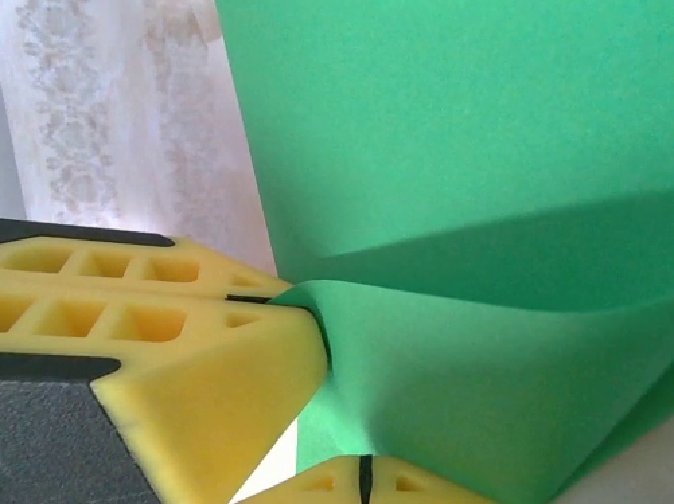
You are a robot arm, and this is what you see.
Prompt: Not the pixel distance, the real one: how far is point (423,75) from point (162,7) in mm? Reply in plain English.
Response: Somewhere around 107 mm.

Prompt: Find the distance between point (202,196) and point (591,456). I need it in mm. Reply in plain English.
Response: Just about 118 mm.

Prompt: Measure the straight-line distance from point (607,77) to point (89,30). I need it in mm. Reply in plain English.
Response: Best guess: 222 mm.

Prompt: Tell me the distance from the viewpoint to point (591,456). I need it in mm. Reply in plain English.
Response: Its depth is about 60 mm.

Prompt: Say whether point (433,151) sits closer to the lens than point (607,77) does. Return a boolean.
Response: false

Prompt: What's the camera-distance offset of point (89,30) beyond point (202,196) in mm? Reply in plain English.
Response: About 72 mm.

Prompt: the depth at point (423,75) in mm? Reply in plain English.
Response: It's 72 mm away.

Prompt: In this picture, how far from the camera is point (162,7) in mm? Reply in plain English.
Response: I'd estimate 151 mm.

